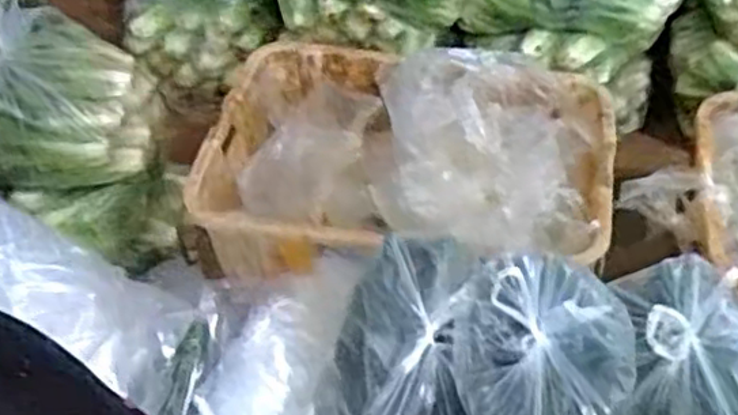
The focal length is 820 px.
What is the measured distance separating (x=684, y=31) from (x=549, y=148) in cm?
77.7

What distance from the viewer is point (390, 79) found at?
1495 mm

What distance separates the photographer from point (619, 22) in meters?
1.702

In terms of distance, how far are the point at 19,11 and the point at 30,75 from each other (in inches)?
4.71

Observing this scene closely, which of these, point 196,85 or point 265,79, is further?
point 196,85

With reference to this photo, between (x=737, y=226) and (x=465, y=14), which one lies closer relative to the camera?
(x=737, y=226)

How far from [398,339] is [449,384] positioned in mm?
87

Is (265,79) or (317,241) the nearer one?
(317,241)

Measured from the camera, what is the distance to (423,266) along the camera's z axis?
1.062 m

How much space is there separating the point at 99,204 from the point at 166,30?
1.902 ft

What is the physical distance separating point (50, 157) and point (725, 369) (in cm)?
106.2

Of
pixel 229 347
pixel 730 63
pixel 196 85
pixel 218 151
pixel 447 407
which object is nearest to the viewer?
pixel 447 407

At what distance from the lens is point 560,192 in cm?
129.6

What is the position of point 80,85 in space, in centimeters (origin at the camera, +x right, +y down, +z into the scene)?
(-46.3, -19.6, 138.2)

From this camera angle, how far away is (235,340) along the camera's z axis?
1.275 m

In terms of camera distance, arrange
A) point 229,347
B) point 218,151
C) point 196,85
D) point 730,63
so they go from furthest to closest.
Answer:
point 196,85 → point 730,63 → point 218,151 → point 229,347

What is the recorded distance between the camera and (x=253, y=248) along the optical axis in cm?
133.7

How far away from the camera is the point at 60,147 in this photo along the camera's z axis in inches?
53.85

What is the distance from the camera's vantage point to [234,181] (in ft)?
4.823

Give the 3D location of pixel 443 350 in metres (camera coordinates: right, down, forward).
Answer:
(0.091, 0.172, 0.985)

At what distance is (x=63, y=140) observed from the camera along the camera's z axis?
4.475ft

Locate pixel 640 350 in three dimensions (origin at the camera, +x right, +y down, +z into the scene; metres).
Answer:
(0.332, 0.174, 0.977)

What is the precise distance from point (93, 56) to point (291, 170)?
0.382m
